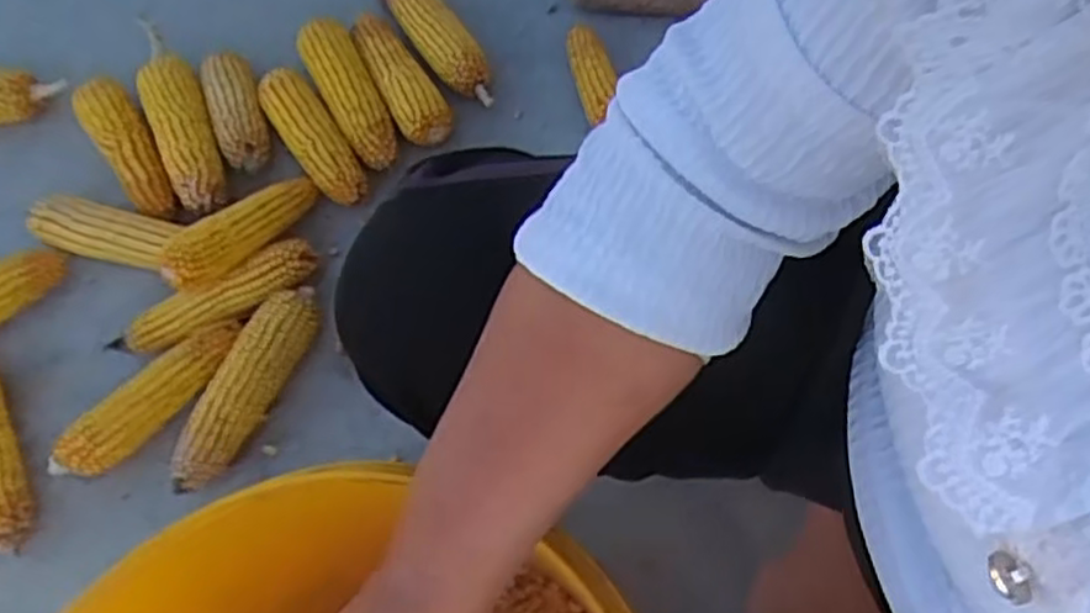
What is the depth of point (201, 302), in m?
0.752
